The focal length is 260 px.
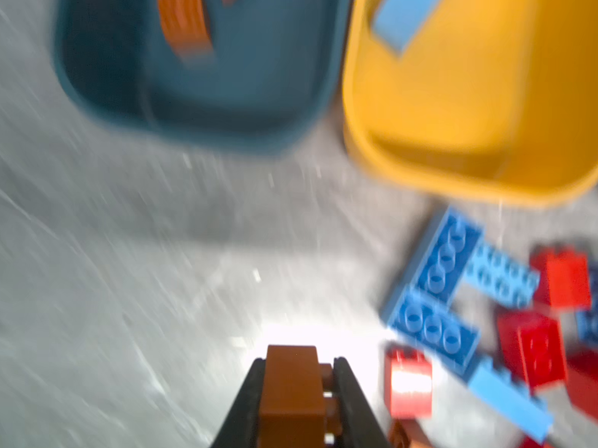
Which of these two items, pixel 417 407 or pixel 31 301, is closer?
pixel 417 407

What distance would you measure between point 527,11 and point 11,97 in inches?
16.91

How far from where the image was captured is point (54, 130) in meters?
0.216

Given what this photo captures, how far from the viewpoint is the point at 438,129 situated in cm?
20.5

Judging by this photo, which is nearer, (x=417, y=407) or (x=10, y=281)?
(x=417, y=407)

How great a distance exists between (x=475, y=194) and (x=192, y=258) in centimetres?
20.6

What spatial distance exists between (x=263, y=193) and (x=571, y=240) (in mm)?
258

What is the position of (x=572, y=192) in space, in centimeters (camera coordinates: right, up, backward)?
(16.1, 1.7, -14.4)

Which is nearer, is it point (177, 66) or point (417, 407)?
point (417, 407)

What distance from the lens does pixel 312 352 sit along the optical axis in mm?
82

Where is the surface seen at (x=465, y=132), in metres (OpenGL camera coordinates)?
(0.138, 0.071, -0.205)

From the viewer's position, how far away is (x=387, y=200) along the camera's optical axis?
207 mm

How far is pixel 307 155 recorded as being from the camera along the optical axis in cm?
21.0

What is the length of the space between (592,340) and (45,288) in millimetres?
440

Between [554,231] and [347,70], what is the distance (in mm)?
213

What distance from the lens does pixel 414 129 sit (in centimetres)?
20.5

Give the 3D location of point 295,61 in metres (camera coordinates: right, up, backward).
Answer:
(-0.003, 0.124, -0.209)

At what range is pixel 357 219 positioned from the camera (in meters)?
0.207

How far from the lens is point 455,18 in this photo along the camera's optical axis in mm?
207

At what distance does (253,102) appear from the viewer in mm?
209

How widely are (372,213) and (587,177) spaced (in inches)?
5.02
